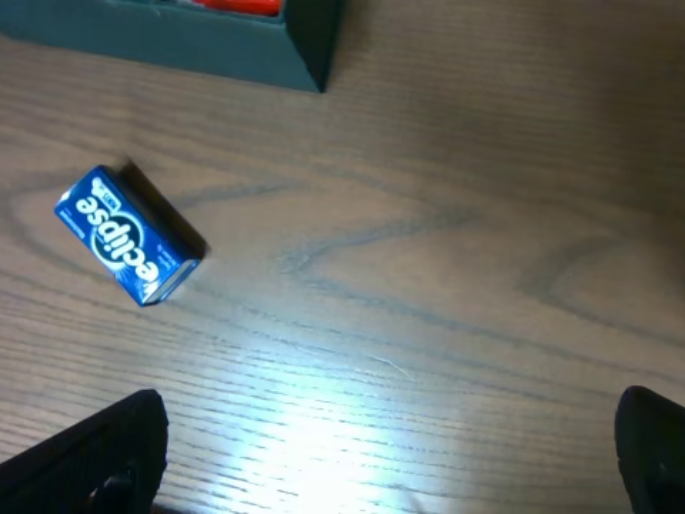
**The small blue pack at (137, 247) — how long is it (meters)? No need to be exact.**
It's 0.08 meters long.

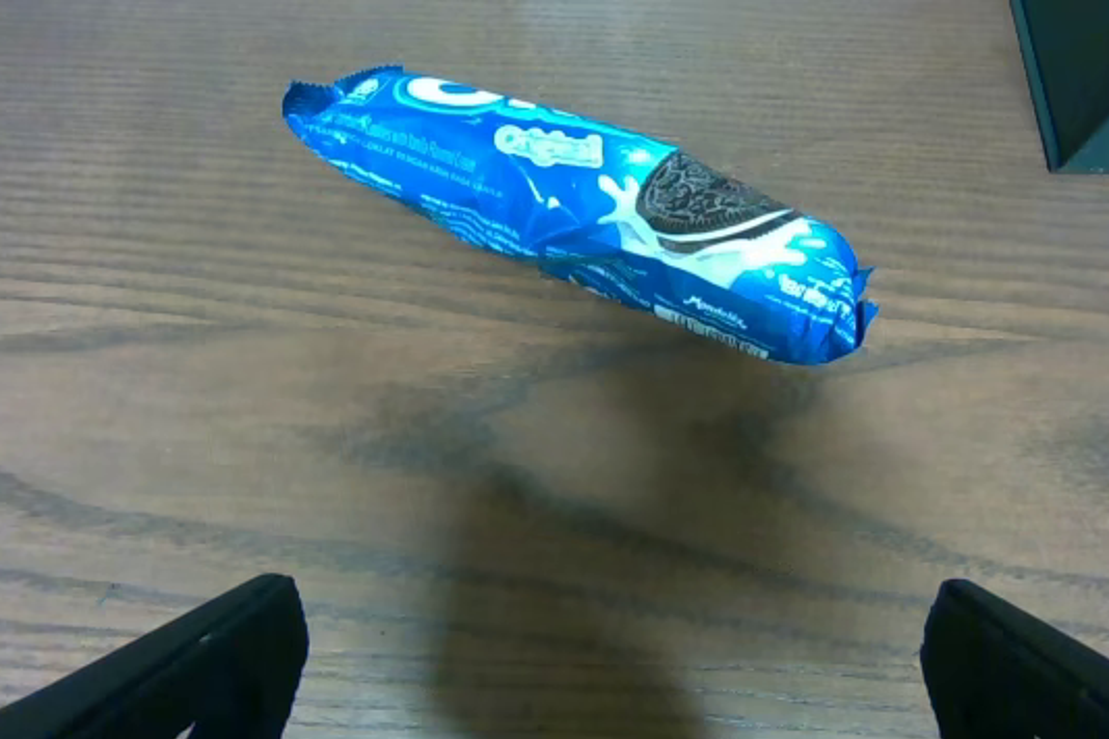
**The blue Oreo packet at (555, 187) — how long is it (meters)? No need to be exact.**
It's 0.18 meters long.

